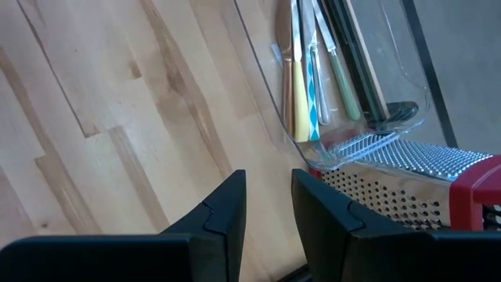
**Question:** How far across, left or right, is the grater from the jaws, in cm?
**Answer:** 13.0 centimeters to the right

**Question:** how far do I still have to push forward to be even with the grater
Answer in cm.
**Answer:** 8.3 centimeters

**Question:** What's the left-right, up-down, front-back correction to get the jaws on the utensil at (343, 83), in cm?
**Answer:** 12.4 centimeters to the right, 0.3 centimeters up, 27.4 centimeters forward

